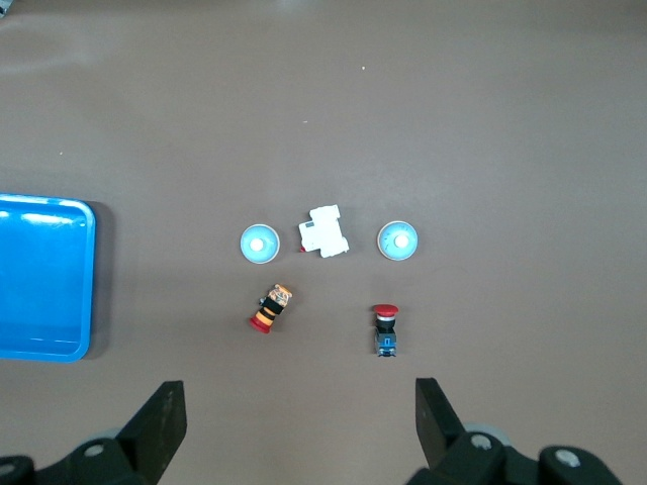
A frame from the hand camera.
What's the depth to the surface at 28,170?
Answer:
25.2 in
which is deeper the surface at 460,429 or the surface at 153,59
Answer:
The surface at 153,59
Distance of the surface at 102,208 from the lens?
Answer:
25.3 in
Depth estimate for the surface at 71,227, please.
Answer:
25.2 in
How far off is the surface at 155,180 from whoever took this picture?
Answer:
25.3 in
